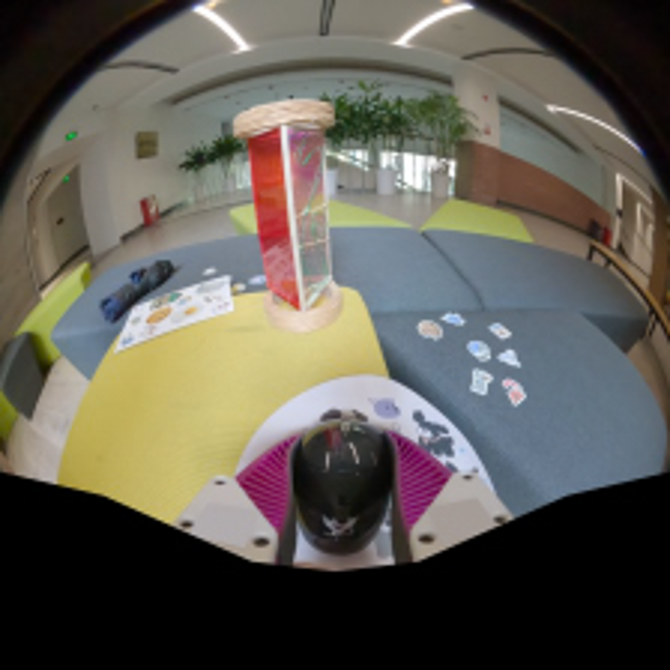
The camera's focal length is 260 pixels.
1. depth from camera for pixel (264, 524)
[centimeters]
Maybe 6.9 cm.
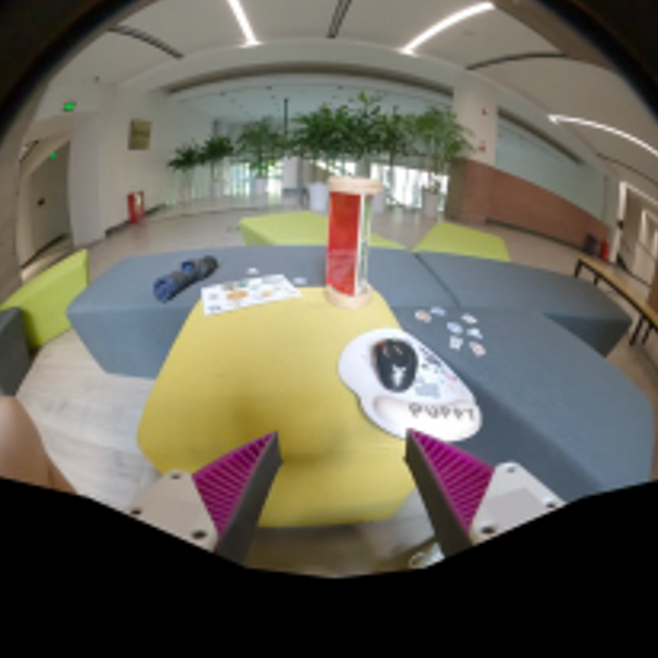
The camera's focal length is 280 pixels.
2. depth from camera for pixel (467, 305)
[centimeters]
Maybe 71.7 cm.
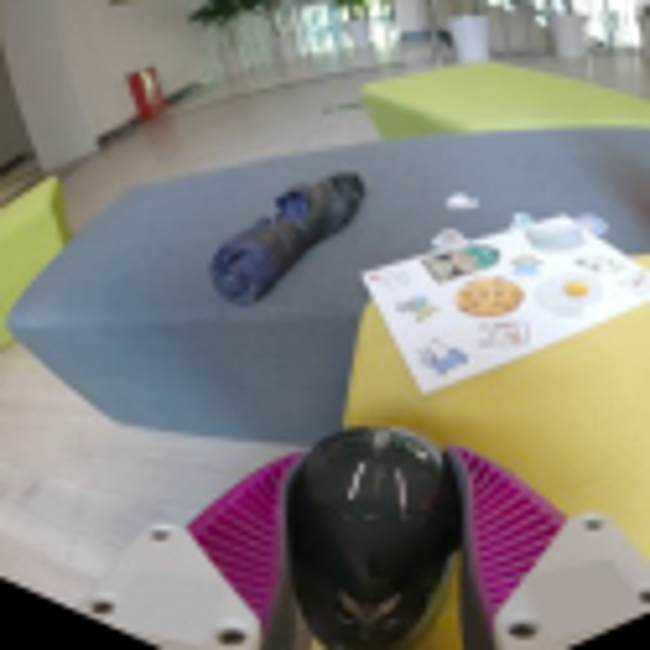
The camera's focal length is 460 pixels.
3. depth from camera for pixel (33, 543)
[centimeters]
Maybe 70.5 cm.
